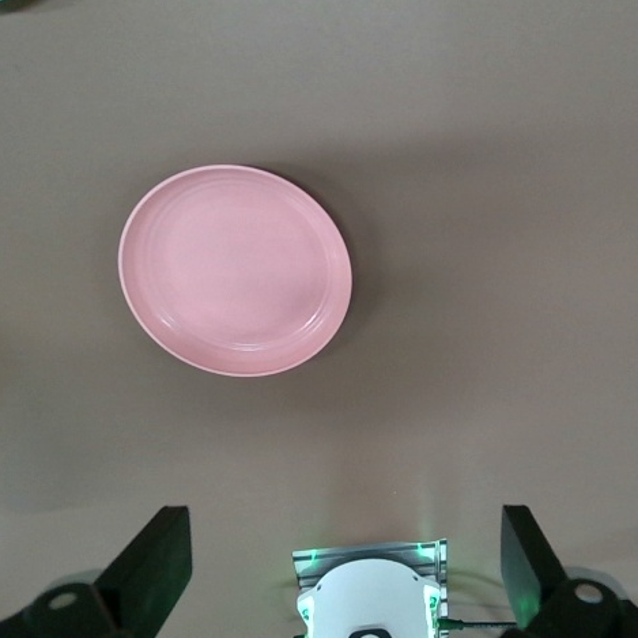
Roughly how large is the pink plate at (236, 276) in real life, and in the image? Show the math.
Real span ≈ 19.6 cm
Edges: (120, 270), (350, 270)
Apparent span = 350 - 120 = 230 px
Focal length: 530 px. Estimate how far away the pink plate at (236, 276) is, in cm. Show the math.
Distance = focal length × real span / apparent span = 530 × 19.6 / 230 = 45.2 cm
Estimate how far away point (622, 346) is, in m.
0.541
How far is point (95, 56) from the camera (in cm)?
39.1
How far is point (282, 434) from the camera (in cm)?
56.4
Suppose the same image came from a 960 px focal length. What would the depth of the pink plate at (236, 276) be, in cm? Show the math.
Distance = focal length × real span / apparent span = 960 × 19.6 / 230 = 81.8 cm
